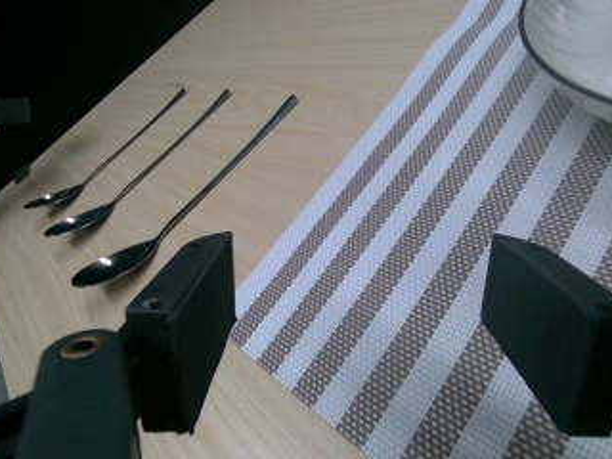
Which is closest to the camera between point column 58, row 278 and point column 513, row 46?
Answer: point column 513, row 46
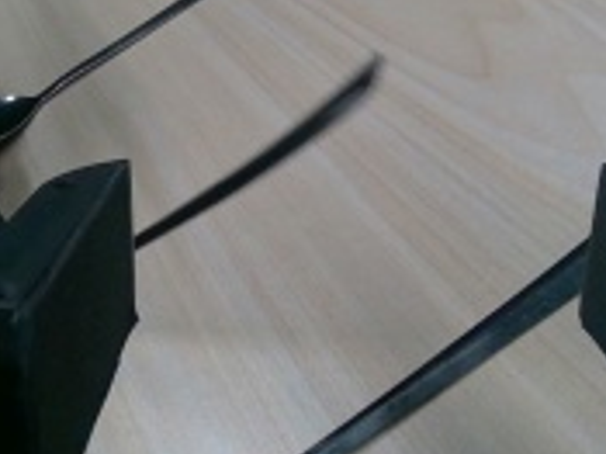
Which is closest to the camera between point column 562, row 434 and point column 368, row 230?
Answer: point column 562, row 434
